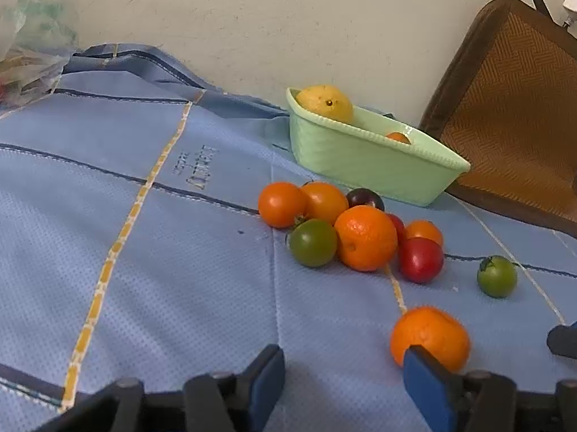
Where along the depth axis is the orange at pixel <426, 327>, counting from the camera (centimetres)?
I'd estimate 18.1 centimetres.
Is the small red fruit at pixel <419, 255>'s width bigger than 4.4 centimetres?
No.
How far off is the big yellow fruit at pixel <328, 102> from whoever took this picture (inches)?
That's 16.2 inches.
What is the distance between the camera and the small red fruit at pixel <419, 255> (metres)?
Roughly 0.255 metres.
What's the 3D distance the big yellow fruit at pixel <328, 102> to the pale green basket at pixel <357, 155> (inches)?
They're about 4.2 inches apart.
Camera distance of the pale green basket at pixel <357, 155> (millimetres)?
340 millimetres, roughly.
